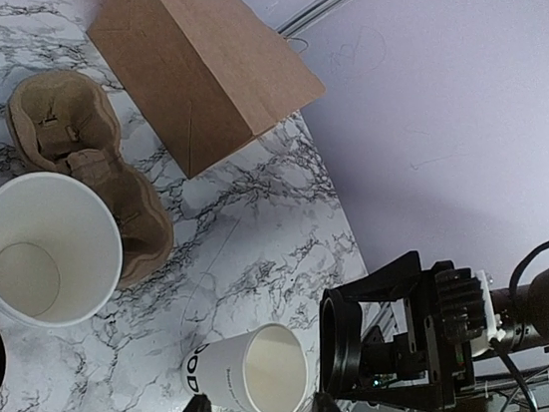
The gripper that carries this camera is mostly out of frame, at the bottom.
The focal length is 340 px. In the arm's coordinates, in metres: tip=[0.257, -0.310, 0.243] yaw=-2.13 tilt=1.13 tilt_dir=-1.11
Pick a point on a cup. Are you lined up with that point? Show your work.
Cup: at (273, 373)
Going straight down, the gripper lands at: (63, 379)
Offset right in the picture ≈ 0.179 m
Offset up in the picture ≈ 0.019 m
Picture right, in the arm's axes = (cos(yaw), sin(yaw)) = (cos(-2.13), sin(-2.13)) = (-0.531, -0.848)
Picture up, in the arm's axes = (-sin(yaw), cos(yaw)) = (0.848, -0.531)
Move = offset right × picture right + offset up × picture up = 0.179 × (-0.531, -0.848) + 0.019 × (0.848, -0.531) = (-0.079, -0.162) m
Goal = tip + move = (0.257, -0.310) + (-0.079, -0.162) = (0.178, -0.472) m
Length of the move = √((-0.079)² + (-0.162)²) = 0.180 m
Lined up (within 0.02 m)? 0.180 ≥ 0.02, so no
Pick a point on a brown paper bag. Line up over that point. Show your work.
Brown paper bag: at (210, 77)
Going straight down, the gripper lands at: (63, 379)
Offset right in the picture ≈ 0.054 m
Offset up in the picture ≈ 0.304 m
Picture right, in the arm's axes = (cos(yaw), sin(yaw)) = (cos(-2.13), sin(-2.13)) = (-0.531, -0.848)
Picture up, in the arm's axes = (-sin(yaw), cos(yaw)) = (0.848, -0.531)
Move = offset right × picture right + offset up × picture up = 0.054 × (-0.531, -0.848) + 0.304 × (0.848, -0.531) = (0.229, -0.207) m
Goal = tip + move = (0.257, -0.310) + (0.229, -0.207) = (0.486, -0.517) m
Length of the move = √(0.229² + (-0.207)²) = 0.309 m
Lined up before the move (within 0.02 m)? 0.309 ≥ 0.02, so no
